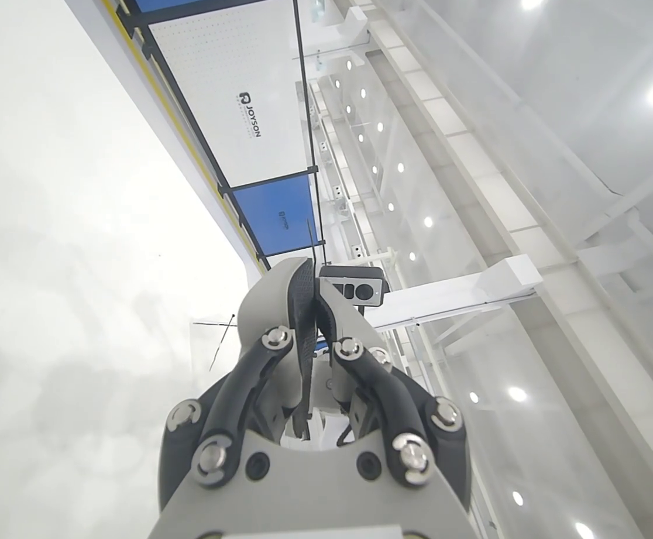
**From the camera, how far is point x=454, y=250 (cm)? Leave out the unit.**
485.2

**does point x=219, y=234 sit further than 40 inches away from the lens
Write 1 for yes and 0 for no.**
0

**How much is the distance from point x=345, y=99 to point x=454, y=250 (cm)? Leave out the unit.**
451.2

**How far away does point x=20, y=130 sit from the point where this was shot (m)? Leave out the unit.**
0.200

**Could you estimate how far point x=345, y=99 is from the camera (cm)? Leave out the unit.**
650.7

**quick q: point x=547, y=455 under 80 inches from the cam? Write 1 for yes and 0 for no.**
0

